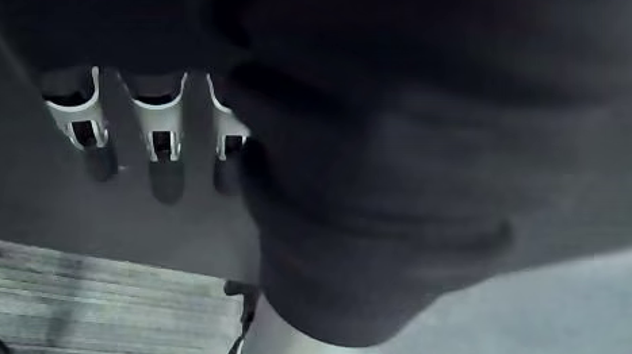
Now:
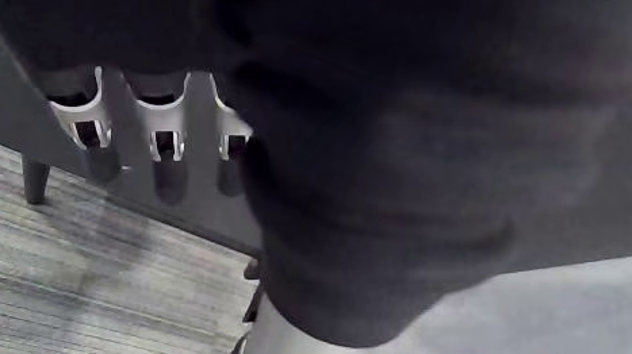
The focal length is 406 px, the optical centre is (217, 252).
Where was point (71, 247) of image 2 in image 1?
[31, 297]
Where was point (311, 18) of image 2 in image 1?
on the gripper
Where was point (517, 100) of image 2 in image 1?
on the gripper
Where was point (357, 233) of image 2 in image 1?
on the gripper
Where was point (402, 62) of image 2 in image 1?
on the gripper
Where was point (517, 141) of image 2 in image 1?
on the gripper
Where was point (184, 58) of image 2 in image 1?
on the gripper
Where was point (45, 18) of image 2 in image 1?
on the gripper
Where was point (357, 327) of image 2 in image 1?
on the gripper
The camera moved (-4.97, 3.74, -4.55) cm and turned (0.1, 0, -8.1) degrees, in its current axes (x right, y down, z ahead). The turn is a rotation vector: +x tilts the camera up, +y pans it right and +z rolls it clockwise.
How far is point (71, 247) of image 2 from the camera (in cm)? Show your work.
Match in image 1: (31, 297)
Lens distortion: small
With the camera's turn undone = (31, 297) rotated by (-0.1, 0, 8.1) degrees = (26, 271)
Disparity in x = 26 - 71 = -45 px
Pixels from centre = 26 - 217 = -191 px
Depth = (focal length * move right - pixels from centre * move ahead) / disparity = (406 * (-4.97) - (-191) * (-4.55)) / (-45) = (-2017.82 - 869.05) / (-45) = -2886.87 / (-45) = 64.2 cm
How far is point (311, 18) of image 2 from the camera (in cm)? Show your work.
Match in image 1: it moves with the camera, so can't triangulate
Depth by eye ≈ 4.3 cm
